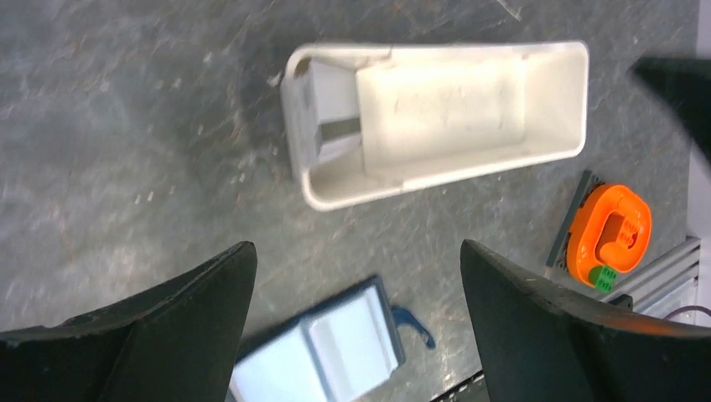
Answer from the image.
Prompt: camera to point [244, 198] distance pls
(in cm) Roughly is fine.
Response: 27

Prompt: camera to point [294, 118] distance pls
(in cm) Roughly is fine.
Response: 21

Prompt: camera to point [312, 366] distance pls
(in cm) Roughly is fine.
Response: 31

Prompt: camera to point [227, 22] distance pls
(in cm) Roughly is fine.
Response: 24

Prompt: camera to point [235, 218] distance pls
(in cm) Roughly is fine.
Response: 27

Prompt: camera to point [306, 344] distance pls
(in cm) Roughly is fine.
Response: 30

